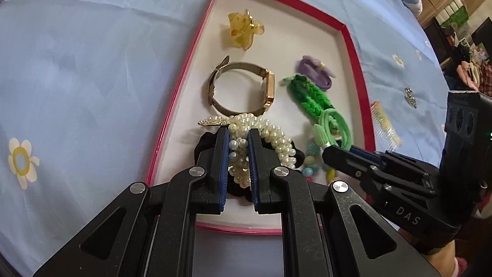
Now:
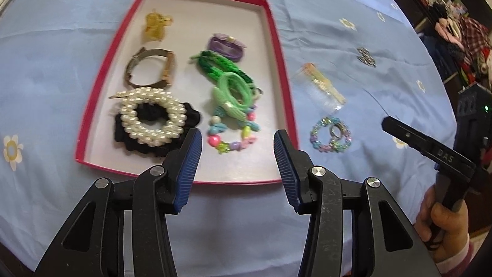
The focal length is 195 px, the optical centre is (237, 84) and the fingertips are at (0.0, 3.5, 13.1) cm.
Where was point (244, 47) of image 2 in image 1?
[332, 77]
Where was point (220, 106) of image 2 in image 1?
[317, 145]
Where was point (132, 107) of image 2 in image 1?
[245, 143]
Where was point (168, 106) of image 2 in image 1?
[278, 144]
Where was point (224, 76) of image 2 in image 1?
[326, 112]
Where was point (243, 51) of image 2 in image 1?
[331, 81]
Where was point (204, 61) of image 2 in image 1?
[298, 87]
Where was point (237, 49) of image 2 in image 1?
[325, 77]
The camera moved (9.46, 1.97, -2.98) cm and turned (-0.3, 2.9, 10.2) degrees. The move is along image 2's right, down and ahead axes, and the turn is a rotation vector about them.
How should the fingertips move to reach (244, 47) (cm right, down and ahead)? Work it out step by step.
In image 1: (332, 77)
Lens distortion: too large to triangulate
Depth by eye: about 26.3 cm
Right of the camera = (x - centre x) * depth / focal length = (244 - 237) * 26.3 / 195 = 0.9 cm
Down from the camera = (y - centre y) * depth / focal length = (47 - 84) * 26.3 / 195 = -5.0 cm
From the fingertips = (right, down, depth) - fingertips = (0.9, -5.0, 26.3) - (0.0, 3.5, 13.1) = (0.9, -8.5, 13.2) cm
Between the fingers? no
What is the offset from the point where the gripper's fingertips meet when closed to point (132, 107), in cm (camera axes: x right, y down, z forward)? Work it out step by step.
In image 1: (245, 143)
Lens distortion: too large to triangulate
Depth by eye: about 15.6 cm
Right of the camera: about -9.4 cm
Down from the camera: about 2.1 cm
From the fingertips = (right, down, depth) - fingertips = (-9.4, 2.1, 15.6) - (0.0, 3.5, 13.1) = (-9.4, -1.4, 2.5) cm
Between the fingers? no
